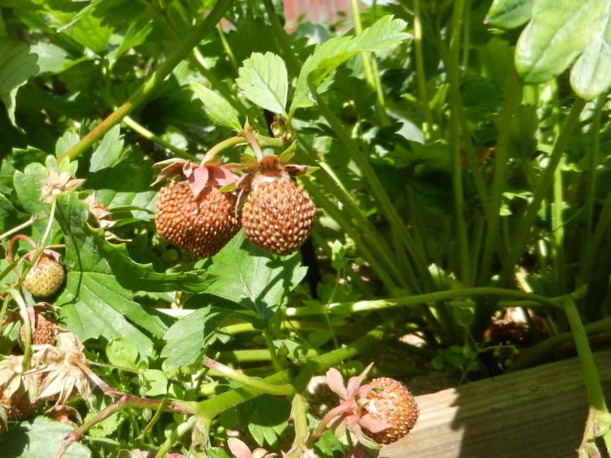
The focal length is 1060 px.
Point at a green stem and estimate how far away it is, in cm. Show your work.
Position in the image: (419, 299)
Opposite edges: (284, 310), (557, 299)
Size in the image = sqrt((557 - 284)**2 + (310 - 299)**2) = 273 px
True size ~ 9.3 cm
Distance from the camera = focal length * true size / size in the image = 1060 * 9.3 / 273 = 36.1 cm
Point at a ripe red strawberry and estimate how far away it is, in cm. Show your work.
Position in the image: (196, 219)
Opposite edges: (156, 204), (235, 232)
Size in the image = sqrt((235 - 156)**2 + (232 - 204)**2) = 84 px
True size ~ 2.3 cm
Distance from the camera = focal length * true size / size in the image = 1060 * 2.3 / 84 = 29.0 cm
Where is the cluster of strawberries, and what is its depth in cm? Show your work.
Position in the image: (233, 204)
Opposite edges: (157, 203), (313, 204)
Size in the image = sqrt((313 - 157)**2 + (204 - 203)**2) = 156 px
True size ~ 4.3 cm
Distance from the camera = focal length * true size / size in the image = 1060 * 4.3 / 156 = 29.2 cm
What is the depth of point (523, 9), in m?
0.280
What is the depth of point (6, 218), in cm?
36.9
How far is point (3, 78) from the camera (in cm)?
39.8
